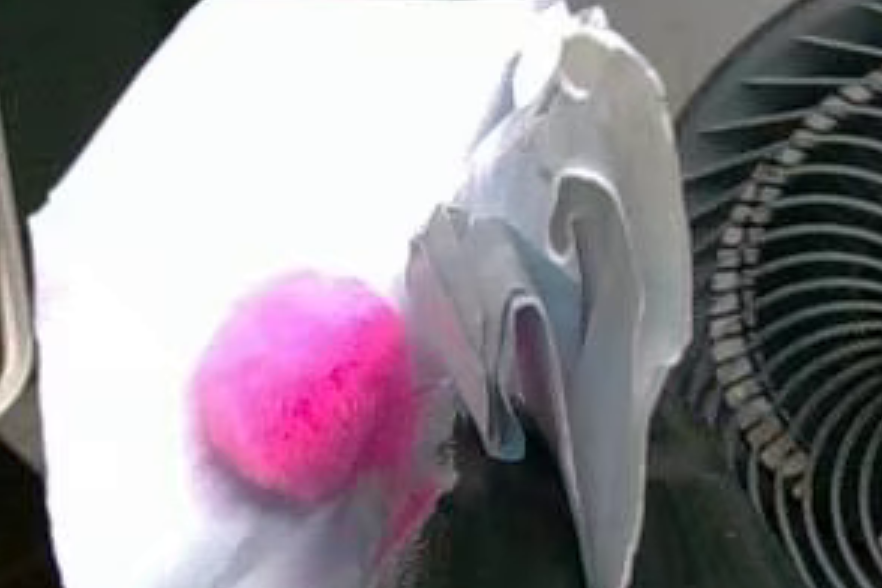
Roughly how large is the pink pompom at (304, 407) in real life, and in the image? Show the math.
Real size ≈ 2.1 cm
Edge pixels: (290, 278), (314, 499)
Size in pixels = √((314 - 290)² + (499 - 278)²) = 222 px
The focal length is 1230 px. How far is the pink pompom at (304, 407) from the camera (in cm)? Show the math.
Distance = focal length × real size / size in pixels = 1230 × 2.1 / 222 = 11.6 cm
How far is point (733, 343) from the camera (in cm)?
44.3
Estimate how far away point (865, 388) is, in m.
0.42
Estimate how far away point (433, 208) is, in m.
0.12
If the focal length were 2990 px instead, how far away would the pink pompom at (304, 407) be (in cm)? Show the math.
Distance = focal length × real size / size in pixels = 2990 × 2.1 / 222 = 28.3 cm
